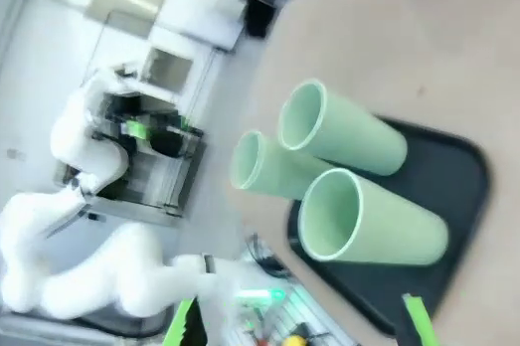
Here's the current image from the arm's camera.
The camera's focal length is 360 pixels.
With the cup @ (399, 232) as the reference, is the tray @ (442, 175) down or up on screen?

up

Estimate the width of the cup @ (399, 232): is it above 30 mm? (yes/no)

yes

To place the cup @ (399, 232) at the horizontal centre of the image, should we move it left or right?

left

